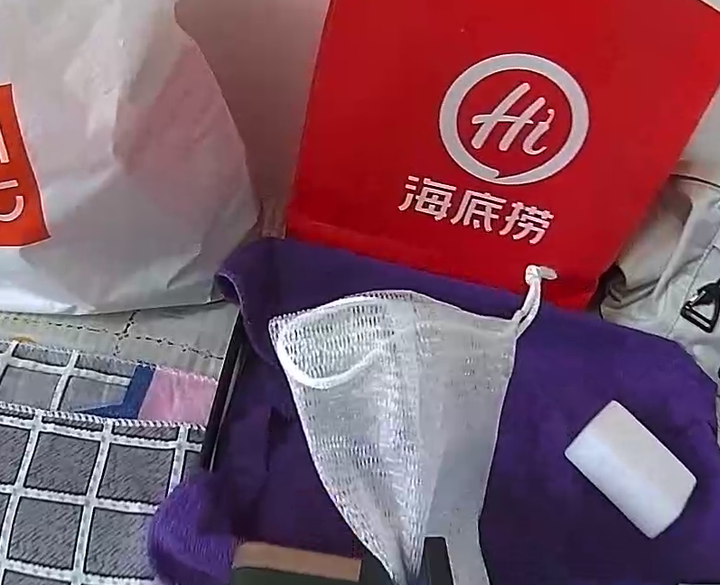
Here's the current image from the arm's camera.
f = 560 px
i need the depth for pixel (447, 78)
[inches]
About 11.2 inches.
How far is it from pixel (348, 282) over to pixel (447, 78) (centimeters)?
About 14.3 centimeters.
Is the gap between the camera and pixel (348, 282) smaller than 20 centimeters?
No.
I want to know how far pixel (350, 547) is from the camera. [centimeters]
About 25.0 centimeters.
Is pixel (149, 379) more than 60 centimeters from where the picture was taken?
No.
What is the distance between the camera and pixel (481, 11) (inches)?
About 10.2 inches.
